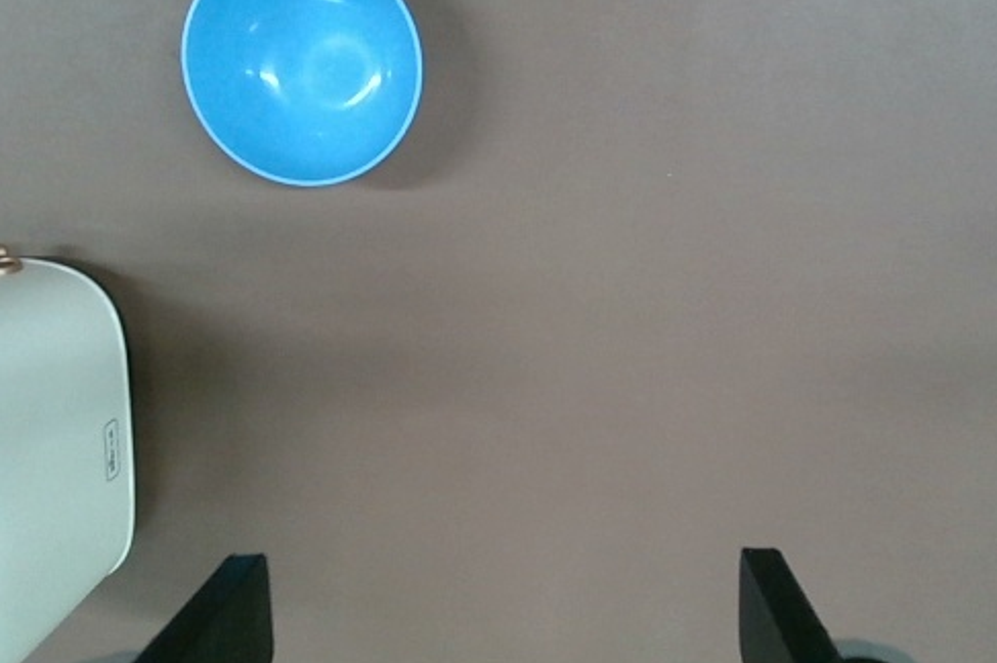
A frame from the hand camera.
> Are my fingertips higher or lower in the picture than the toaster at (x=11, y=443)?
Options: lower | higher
lower
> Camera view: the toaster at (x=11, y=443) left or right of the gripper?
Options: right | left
left
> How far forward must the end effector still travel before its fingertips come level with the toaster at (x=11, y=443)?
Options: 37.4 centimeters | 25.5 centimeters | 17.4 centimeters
25.5 centimeters
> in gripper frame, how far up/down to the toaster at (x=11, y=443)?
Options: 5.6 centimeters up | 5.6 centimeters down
5.6 centimeters down
